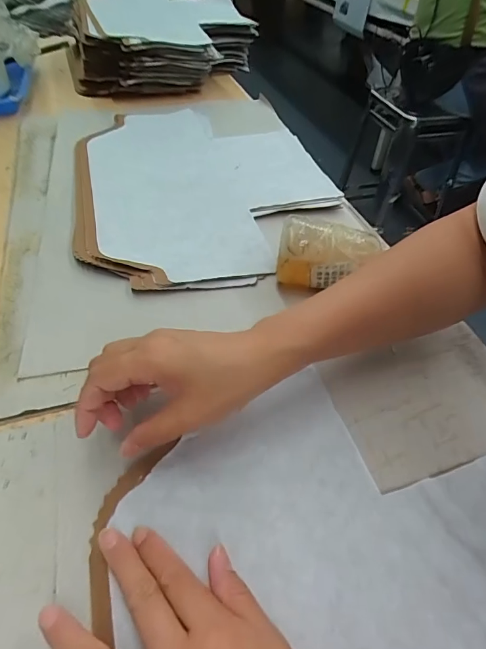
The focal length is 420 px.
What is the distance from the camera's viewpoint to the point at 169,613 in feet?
0.738

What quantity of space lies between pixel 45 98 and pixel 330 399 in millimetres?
735

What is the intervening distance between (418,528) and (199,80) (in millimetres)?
761

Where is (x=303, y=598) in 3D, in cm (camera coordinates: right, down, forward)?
(3.5, 15.9, 25.5)

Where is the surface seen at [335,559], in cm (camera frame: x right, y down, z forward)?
(5.8, 14.4, 26.9)

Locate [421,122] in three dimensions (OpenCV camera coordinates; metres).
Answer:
(0.533, -0.604, 1.228)

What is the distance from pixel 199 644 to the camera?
0.210 metres

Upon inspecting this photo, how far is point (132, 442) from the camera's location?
0.283m

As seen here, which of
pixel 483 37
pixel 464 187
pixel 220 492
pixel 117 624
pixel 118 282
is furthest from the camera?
pixel 464 187

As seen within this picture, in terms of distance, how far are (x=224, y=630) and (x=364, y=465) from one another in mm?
141

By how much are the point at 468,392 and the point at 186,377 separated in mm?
234

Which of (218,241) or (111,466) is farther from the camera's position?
(218,241)

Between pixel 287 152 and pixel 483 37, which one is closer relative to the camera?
pixel 287 152

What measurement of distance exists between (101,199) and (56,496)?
0.356m

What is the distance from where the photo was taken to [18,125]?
64.1 centimetres

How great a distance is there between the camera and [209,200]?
20.18 inches

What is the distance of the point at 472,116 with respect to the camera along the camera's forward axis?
48.11 inches

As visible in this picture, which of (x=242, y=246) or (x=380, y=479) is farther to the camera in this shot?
(x=242, y=246)

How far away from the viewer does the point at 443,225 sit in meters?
0.334

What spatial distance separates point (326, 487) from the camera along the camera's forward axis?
29.6 cm

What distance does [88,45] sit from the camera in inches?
27.62

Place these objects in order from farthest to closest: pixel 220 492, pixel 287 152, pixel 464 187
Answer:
pixel 464 187 > pixel 287 152 > pixel 220 492

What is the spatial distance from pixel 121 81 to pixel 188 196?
34.4 cm
